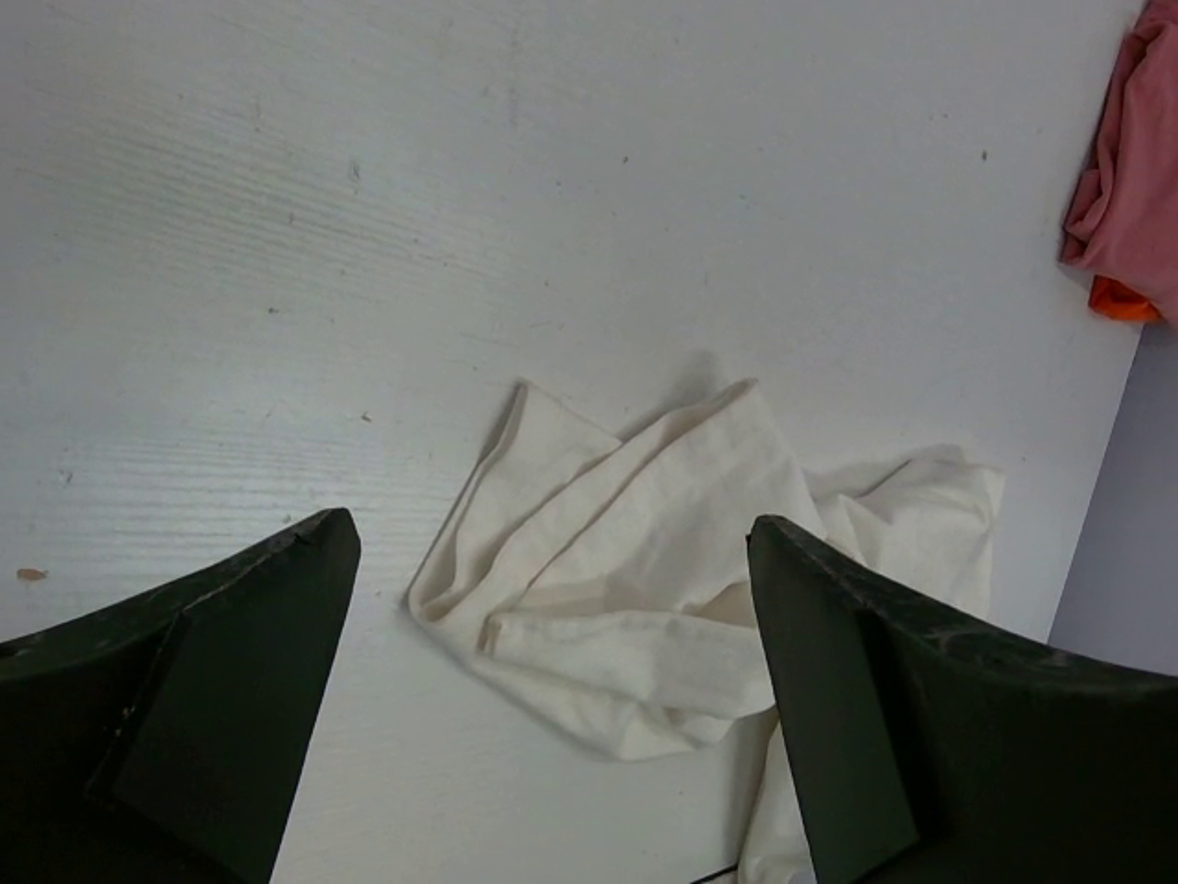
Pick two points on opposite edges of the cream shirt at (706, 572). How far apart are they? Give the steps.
True span ≈ 18.9 cm
Edges: (644, 758), (764, 402)
Apparent span = √((764 - 644)² + (758 - 402)²) = 376 px
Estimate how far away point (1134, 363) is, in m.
0.731
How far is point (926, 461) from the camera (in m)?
0.497
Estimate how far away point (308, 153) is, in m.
0.221
